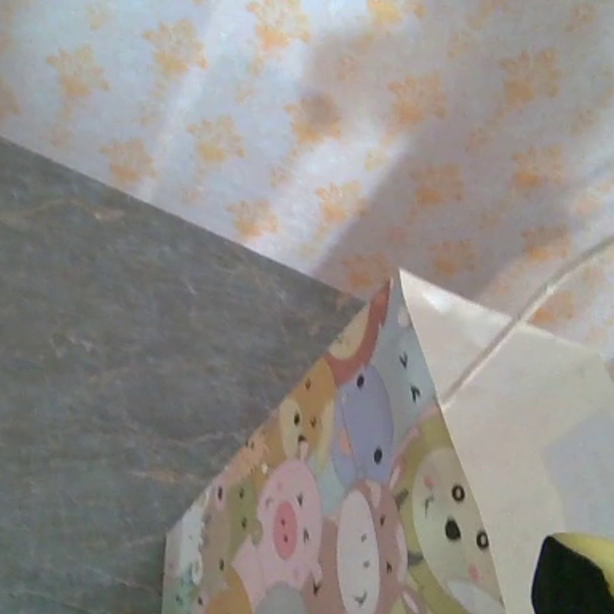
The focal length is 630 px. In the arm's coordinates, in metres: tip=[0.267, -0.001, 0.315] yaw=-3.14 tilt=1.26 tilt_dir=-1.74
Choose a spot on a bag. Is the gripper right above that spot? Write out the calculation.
Bag: at (400, 525)
Going straight down, the gripper lands: below the picture
Error right in the picture ~ 0.100 m
Error up in the picture ~ 0.064 m
Picture right, in the arm's axes = (cos(yaw), sin(yaw)) = (cos(-3.14), sin(-3.14)) = (-1.000, -0.002)
Picture up, in the arm's axes = (-sin(yaw), cos(yaw)) = (0.002, -1.000)
Move = error right * picture right + error up * picture up = 0.100 * (-1.000, -0.002) + 0.064 * (0.002, -1.000) = (-0.100, -0.064) m
Goal = tip + move = (0.267, -0.001) + (-0.100, -0.064) = (0.167, -0.065) m
Distance to move = sqrt((-0.100)**2 + (-0.064)**2) = 0.119 m
Lined up (within 0.02 m)? 0.119 >= 0.02, so no
